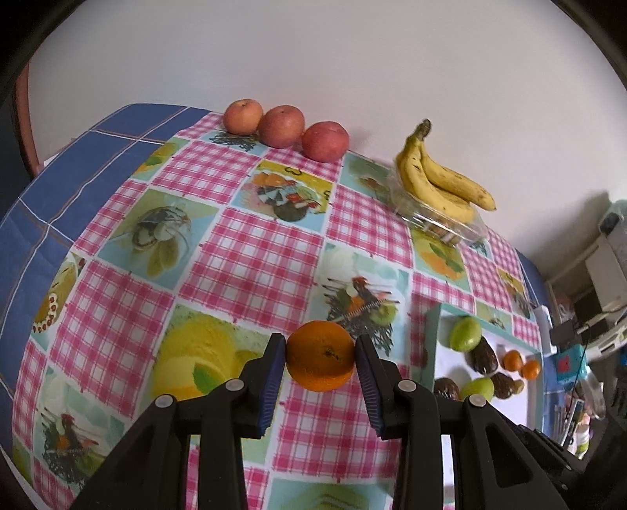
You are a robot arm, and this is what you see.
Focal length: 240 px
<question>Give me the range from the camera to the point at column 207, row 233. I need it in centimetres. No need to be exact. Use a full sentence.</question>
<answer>The point at column 207, row 233 sits 24 centimetres from the camera.</answer>
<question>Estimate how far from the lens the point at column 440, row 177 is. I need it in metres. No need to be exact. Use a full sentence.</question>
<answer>In this image, the depth of the point at column 440, row 177 is roughly 0.32 metres.</answer>
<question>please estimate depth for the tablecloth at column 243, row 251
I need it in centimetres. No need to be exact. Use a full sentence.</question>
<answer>The z-distance from the camera to the tablecloth at column 243, row 251 is 24 centimetres.</answer>
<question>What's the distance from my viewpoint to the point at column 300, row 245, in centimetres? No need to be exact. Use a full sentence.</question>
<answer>In this image, the depth of the point at column 300, row 245 is roughly 27 centimetres.</answer>
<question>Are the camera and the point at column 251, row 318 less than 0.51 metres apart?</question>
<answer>yes</answer>
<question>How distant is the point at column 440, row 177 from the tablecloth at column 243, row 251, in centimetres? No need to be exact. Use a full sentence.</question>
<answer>The distance of the tablecloth at column 243, row 251 from the point at column 440, row 177 is about 31 centimetres.</answer>
